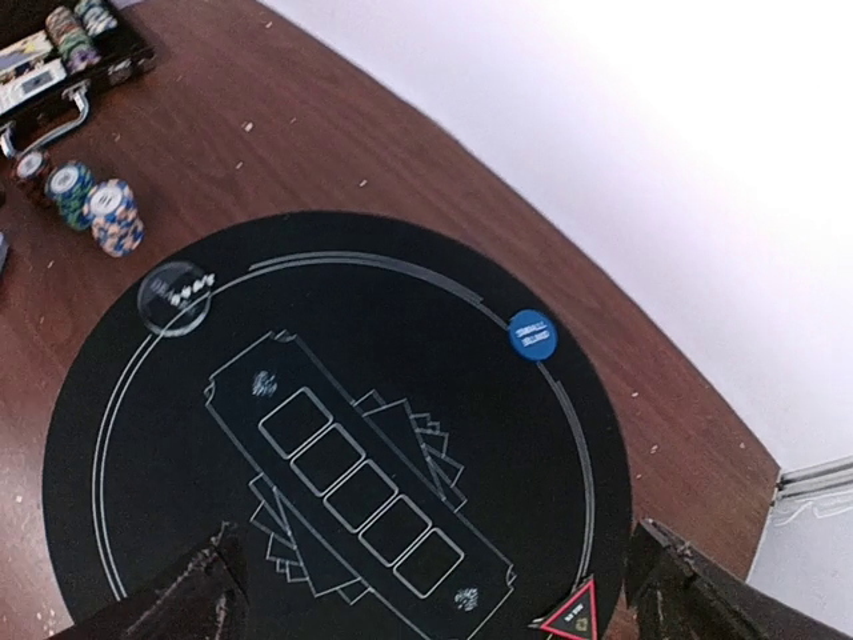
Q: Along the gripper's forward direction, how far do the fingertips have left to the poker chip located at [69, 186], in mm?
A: roughly 235 millimetres
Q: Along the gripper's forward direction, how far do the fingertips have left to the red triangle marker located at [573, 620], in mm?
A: roughly 111 millimetres
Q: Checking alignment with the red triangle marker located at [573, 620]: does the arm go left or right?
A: right
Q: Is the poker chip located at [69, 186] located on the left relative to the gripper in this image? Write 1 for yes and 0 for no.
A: 1
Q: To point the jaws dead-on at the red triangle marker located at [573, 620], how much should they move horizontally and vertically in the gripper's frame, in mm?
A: 111 millimetres to the right, 254 millimetres down
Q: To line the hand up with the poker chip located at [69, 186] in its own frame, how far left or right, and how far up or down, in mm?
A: 302 millimetres to the left, 74 millimetres up
